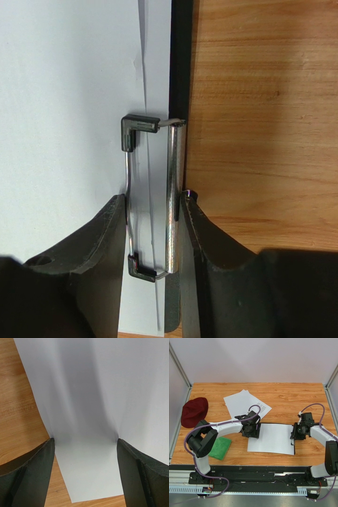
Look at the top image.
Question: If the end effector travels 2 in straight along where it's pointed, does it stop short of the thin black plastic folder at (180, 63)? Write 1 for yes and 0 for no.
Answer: 0

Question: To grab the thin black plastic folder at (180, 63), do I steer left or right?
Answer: Right.

